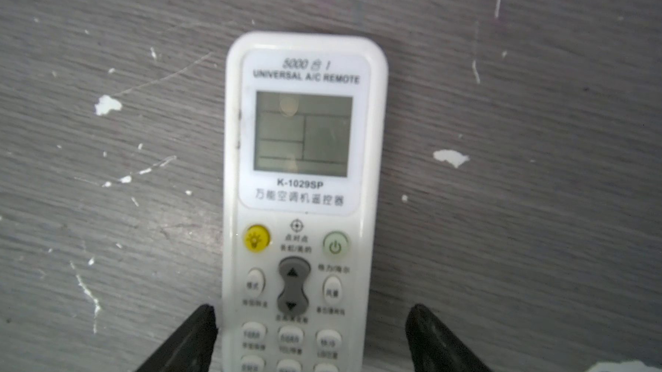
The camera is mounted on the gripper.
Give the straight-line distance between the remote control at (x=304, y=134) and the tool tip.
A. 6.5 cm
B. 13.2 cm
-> A.
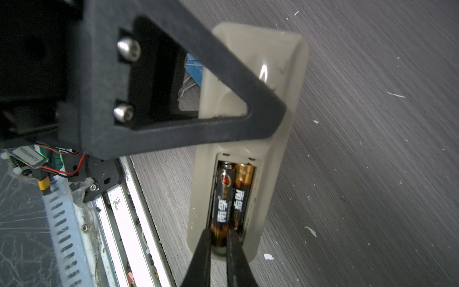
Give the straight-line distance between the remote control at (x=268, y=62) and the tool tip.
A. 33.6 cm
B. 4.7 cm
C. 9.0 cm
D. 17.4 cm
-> C.
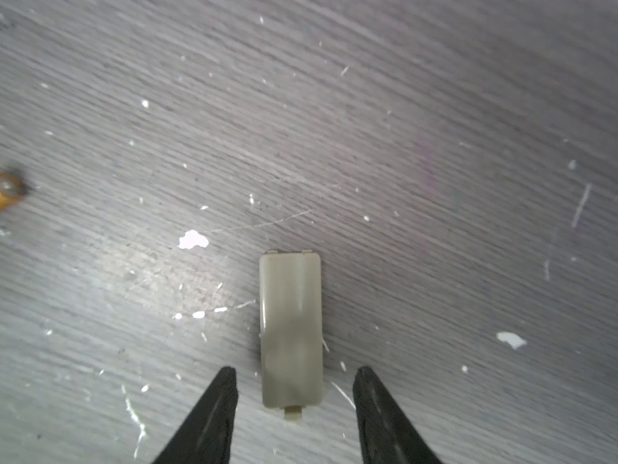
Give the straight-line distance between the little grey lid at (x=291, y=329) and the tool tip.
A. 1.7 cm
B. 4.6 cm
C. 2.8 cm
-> A.
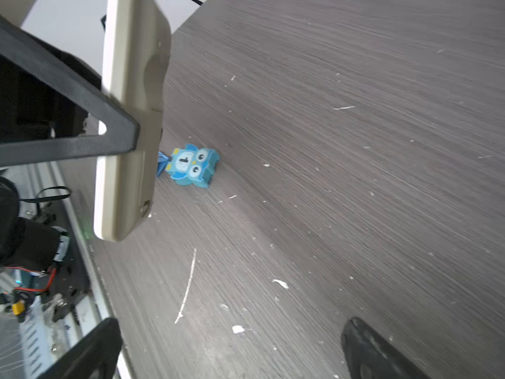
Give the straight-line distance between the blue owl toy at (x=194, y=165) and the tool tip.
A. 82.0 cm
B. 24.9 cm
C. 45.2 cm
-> B.
